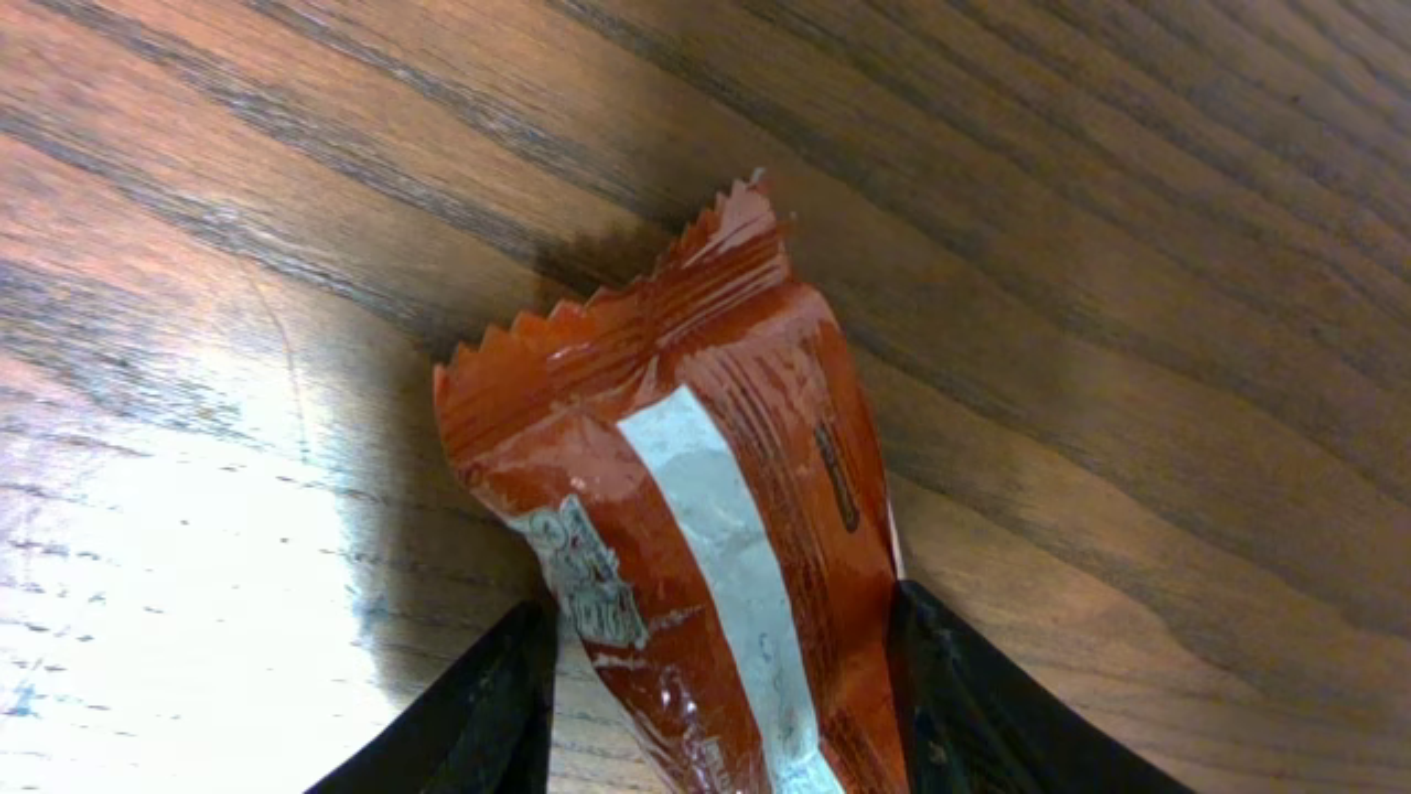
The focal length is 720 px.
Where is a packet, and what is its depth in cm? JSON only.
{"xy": [658, 437], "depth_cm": 7.8}
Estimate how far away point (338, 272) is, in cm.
8.6
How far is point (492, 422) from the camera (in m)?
0.076
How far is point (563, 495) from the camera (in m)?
0.076
